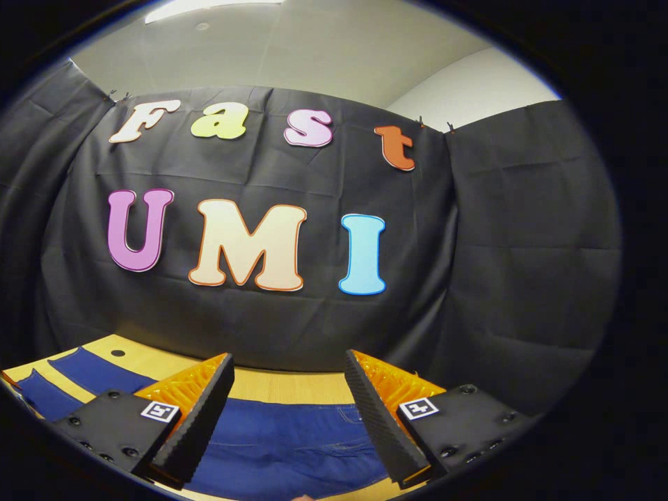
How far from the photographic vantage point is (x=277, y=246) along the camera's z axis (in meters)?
0.647

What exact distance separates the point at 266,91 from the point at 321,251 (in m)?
0.810

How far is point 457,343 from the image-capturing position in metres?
0.823

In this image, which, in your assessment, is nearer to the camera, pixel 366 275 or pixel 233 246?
pixel 233 246

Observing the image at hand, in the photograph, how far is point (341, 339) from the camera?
0.715m

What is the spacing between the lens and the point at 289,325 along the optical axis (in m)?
0.656

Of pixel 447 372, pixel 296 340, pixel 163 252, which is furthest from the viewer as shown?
pixel 447 372

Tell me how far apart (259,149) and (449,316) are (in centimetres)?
109.9

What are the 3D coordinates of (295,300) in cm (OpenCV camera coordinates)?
(-11.6, 17.7, 66.2)

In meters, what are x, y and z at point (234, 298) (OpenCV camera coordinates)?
(-0.292, 0.163, 0.603)

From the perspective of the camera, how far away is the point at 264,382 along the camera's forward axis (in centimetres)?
56.3

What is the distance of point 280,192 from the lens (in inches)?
26.07

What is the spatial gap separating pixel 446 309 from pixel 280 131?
1.090m

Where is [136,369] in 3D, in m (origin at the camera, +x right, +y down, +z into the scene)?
(-0.588, 0.428, 0.381)

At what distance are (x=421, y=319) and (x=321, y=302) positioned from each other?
0.488 meters

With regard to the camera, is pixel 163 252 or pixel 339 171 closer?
pixel 163 252

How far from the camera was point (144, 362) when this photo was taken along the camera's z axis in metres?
0.437

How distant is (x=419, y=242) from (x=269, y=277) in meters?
0.577

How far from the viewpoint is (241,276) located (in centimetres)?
60.6

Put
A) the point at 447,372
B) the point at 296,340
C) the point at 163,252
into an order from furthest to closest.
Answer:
the point at 447,372
the point at 296,340
the point at 163,252

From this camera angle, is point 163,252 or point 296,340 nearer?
point 163,252

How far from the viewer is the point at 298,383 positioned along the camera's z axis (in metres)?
0.595

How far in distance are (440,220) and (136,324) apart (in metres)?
1.283
